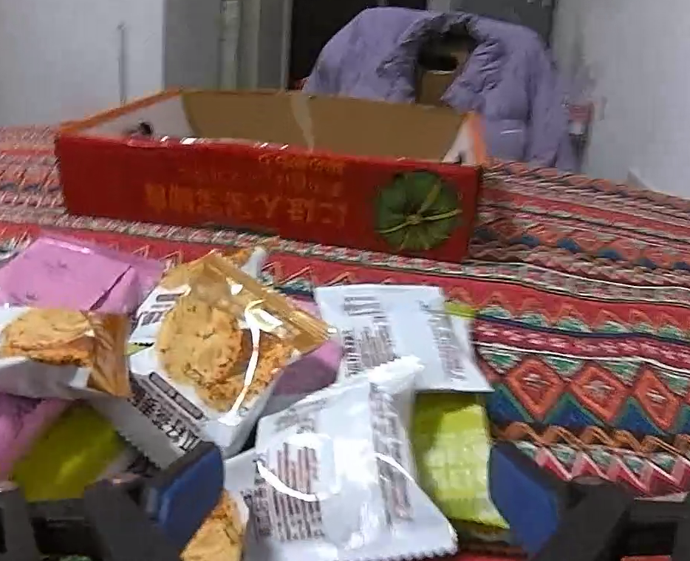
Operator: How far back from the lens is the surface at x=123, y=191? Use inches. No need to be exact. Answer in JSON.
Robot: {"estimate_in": 15}
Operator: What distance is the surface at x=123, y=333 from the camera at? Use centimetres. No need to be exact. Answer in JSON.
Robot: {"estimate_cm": 19}
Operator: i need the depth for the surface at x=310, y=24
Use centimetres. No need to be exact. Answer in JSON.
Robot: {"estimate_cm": 442}
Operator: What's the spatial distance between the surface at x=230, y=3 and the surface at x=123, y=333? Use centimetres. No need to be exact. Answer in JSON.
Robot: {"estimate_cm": 379}
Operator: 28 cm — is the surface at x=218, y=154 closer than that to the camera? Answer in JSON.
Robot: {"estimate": false}
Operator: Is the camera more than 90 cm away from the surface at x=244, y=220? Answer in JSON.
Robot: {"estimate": false}
